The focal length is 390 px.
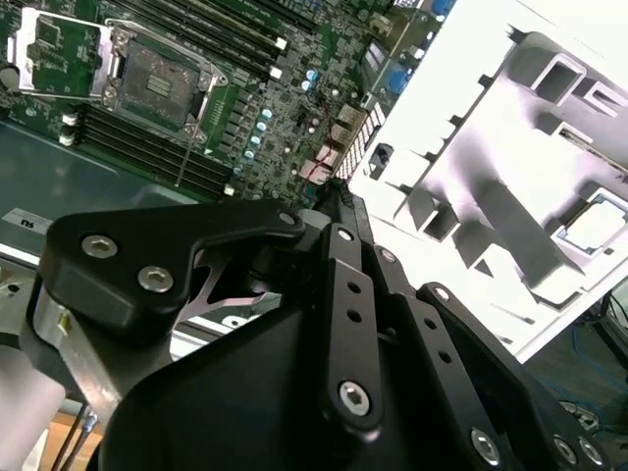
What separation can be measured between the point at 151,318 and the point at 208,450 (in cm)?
2.6

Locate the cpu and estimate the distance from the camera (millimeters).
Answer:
(596, 224), 379 millimeters

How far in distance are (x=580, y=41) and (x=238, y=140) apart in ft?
0.971

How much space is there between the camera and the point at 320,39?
0.998 feet

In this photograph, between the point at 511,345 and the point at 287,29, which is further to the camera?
the point at 511,345

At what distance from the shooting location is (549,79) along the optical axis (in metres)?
0.309

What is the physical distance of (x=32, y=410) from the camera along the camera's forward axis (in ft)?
1.273

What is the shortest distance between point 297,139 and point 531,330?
0.381 meters

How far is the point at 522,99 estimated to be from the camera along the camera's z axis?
336mm

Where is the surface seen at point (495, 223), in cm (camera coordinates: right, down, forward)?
(16.7, -0.8, 35.5)

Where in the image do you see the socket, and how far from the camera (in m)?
[158,82], 0.324 m

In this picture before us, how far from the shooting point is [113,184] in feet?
1.135

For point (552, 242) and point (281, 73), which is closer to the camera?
point (552, 242)

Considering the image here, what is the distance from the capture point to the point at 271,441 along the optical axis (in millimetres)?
60

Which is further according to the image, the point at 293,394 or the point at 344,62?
the point at 344,62

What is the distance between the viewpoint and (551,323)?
478 mm

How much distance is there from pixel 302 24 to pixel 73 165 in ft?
0.766

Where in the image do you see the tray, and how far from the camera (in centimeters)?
(491, 129), 35.1 centimeters

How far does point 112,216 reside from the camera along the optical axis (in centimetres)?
8.4

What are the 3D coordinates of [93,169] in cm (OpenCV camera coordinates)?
(-20.0, -5.7, 35.1)
